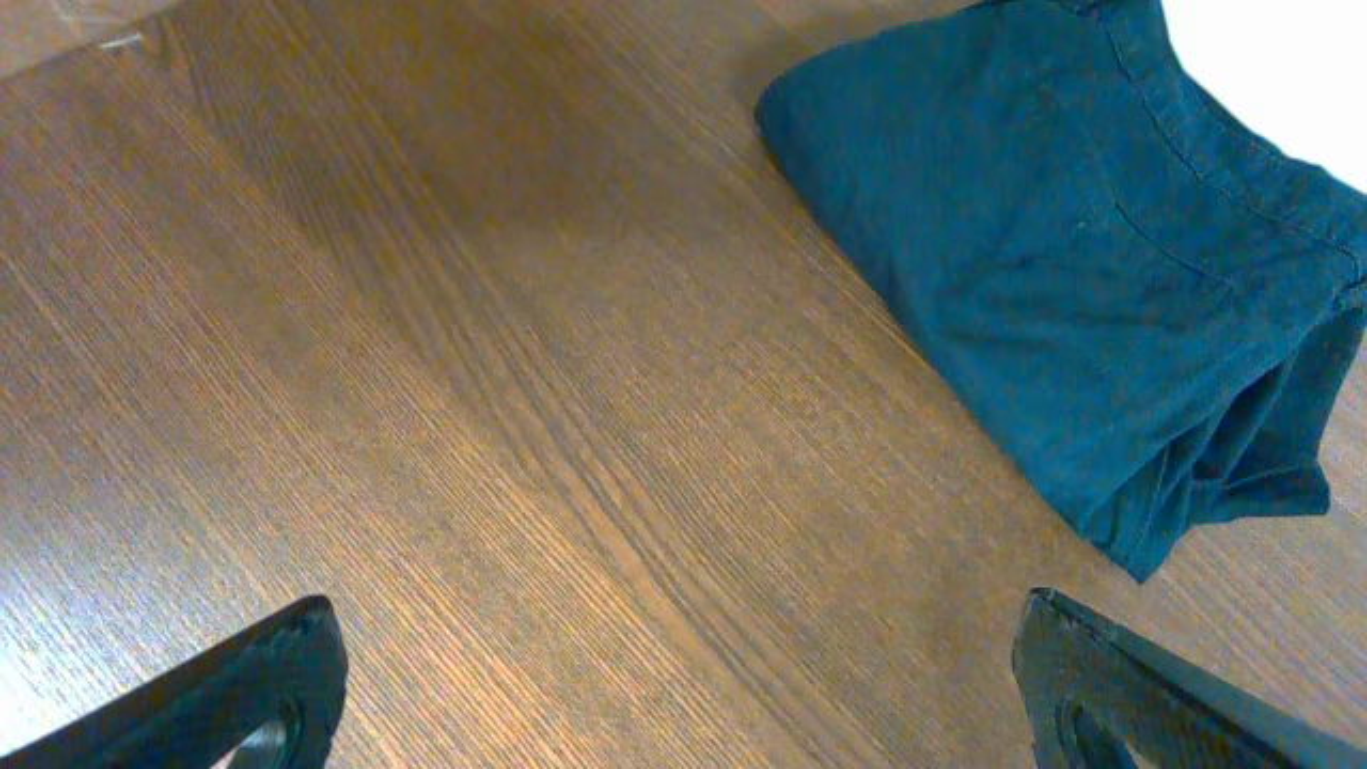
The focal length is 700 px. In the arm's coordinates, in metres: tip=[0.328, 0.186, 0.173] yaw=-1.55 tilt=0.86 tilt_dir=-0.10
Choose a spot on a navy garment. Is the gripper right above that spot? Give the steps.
Navy garment: pixel (1107, 257)
Going straight down, the gripper lands at: (618, 660)
Offset right in the picture ≈ 0.217 m
Offset up in the picture ≈ 0.176 m
Picture right, in the arm's axes = (cos(yaw), sin(yaw)) = (cos(-1.55), sin(-1.55)) = (0.021, -1.000)
Picture up, in the arm's axes = (-sin(yaw), cos(yaw)) = (1.000, 0.021)
Move = offset right × picture right + offset up × picture up = 0.217 × (0.021, -1.000) + 0.176 × (1.000, 0.021) = (0.181, -0.213) m
Goal = tip + move = (0.328, 0.186) + (0.181, -0.213) = (0.509, -0.027) m
Distance to move = √(0.181² + (-0.213)²) = 0.280 m
Lined up (within 0.02 m)? 0.280 ≥ 0.02, so no
